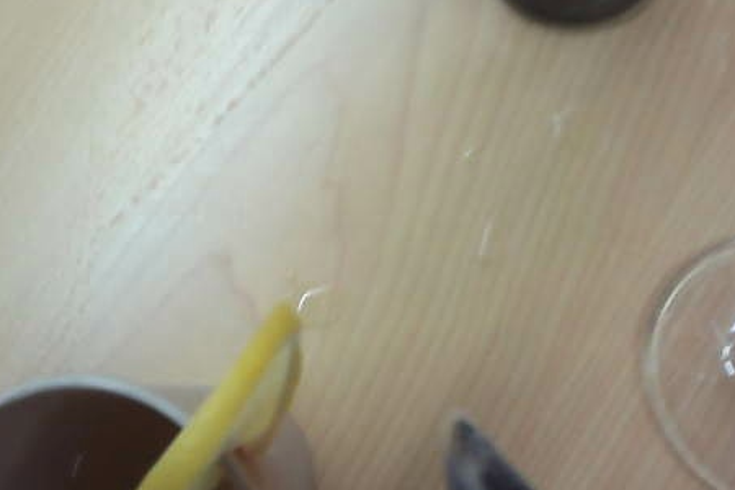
Operator: What's the depth of the lemon slice at (211, 435) in this frame in inches?
Robot: 4.5
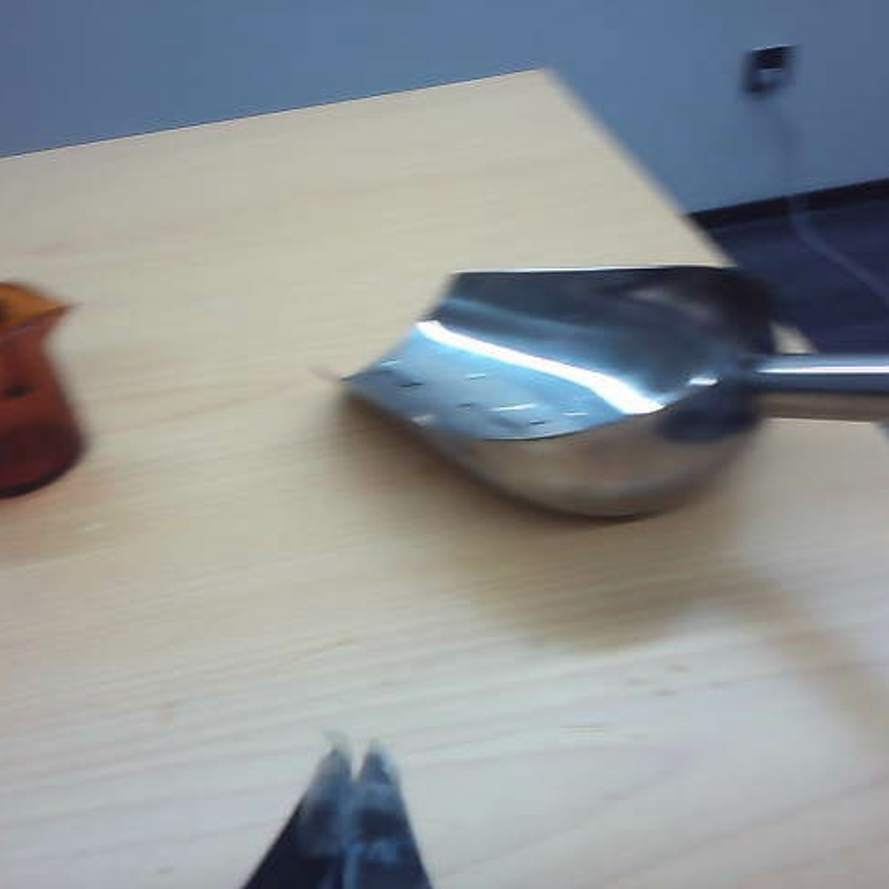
Operator: What's the depth of the metal scoop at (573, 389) in this frame in inches?
Robot: 12.4
